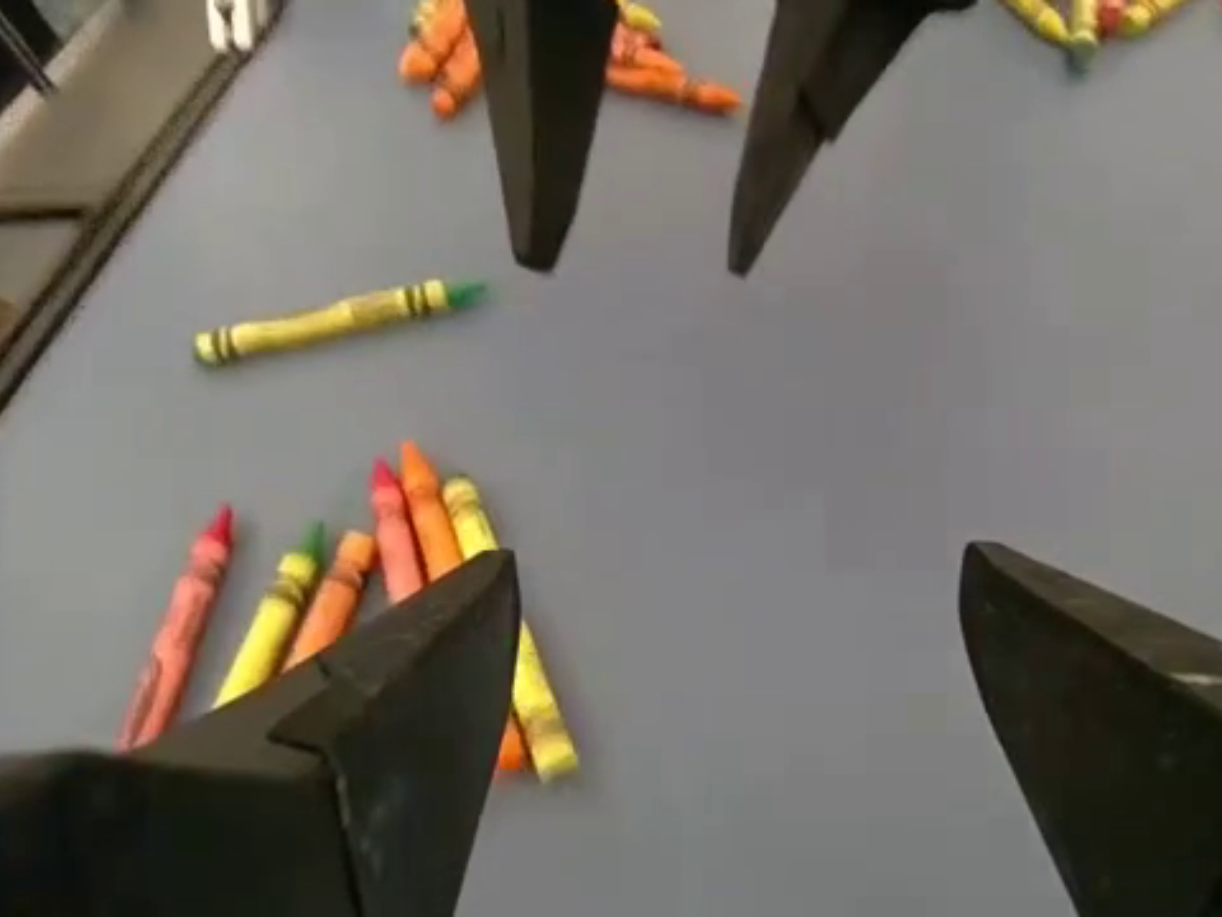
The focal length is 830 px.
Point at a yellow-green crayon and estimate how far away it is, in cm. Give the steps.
Position in the image: (421, 301)
Endpoints: (198, 350), (481, 286)
Span in the image = √((481 − 198)² + (350 − 286)²) = 290 px
Real span ≈ 8.8 cm
Depth = focal length × real span ÷ span in the image = 830 × 8.8 ÷ 290 = 25.2 cm
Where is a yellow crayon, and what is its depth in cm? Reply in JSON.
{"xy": [551, 747], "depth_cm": 16.5}
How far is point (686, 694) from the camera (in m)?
0.177
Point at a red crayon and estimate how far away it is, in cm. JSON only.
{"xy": [166, 671], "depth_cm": 18.7}
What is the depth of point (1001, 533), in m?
0.191
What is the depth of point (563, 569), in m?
0.199
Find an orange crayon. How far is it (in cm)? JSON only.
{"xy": [332, 612], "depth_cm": 19.1}
